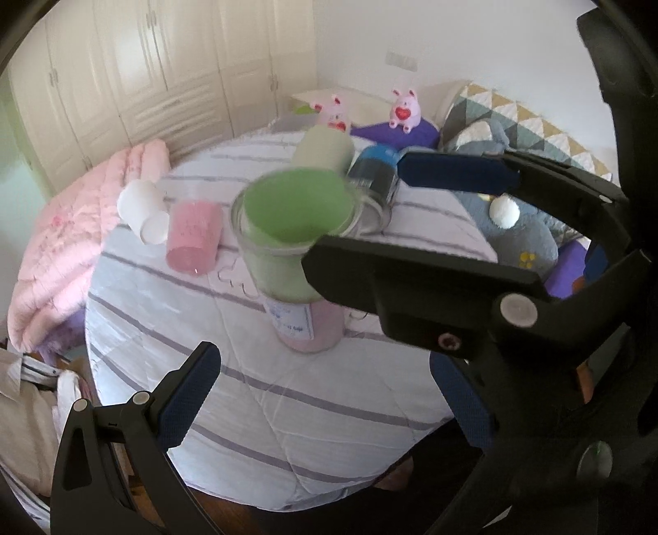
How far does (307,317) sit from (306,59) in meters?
2.164

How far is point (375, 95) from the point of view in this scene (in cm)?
127.9

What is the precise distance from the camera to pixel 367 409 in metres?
0.171

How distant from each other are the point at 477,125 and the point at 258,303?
2.759 ft

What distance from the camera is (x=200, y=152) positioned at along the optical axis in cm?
165.5

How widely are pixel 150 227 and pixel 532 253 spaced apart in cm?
79.2

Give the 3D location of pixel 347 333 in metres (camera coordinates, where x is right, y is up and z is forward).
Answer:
(0.020, -0.053, 0.212)

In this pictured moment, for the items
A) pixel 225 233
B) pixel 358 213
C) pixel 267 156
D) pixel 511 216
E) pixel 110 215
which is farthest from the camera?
pixel 110 215

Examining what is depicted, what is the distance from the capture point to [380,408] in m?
0.172

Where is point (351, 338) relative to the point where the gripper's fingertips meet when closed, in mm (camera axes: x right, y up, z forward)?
(24, -23, 78)

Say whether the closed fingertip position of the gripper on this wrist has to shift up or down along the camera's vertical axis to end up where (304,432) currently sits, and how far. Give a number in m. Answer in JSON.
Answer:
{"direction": "down", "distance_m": 0.087}

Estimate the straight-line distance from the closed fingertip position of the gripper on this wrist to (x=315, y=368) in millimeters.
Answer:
78

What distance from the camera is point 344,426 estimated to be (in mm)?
164

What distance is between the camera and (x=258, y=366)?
0.195 m

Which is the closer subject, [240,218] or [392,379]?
[240,218]

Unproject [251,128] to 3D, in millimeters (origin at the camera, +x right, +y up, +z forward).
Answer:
(-580, 1143, 1750)

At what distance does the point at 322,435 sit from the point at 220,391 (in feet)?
0.295

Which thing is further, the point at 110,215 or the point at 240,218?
the point at 110,215

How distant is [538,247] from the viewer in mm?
473

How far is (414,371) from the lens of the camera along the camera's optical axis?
0.187 meters

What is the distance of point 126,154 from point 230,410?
1.495 m

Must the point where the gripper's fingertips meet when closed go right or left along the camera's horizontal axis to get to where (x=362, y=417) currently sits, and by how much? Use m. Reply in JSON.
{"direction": "right", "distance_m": 0.030}

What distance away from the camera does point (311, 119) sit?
110.8 cm

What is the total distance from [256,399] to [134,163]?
1.302m

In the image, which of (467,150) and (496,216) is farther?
(467,150)

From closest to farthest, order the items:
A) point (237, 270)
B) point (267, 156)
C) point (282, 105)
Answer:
point (237, 270)
point (267, 156)
point (282, 105)

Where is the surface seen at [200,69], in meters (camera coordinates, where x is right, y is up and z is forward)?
(-0.860, 1.396, 1.186)
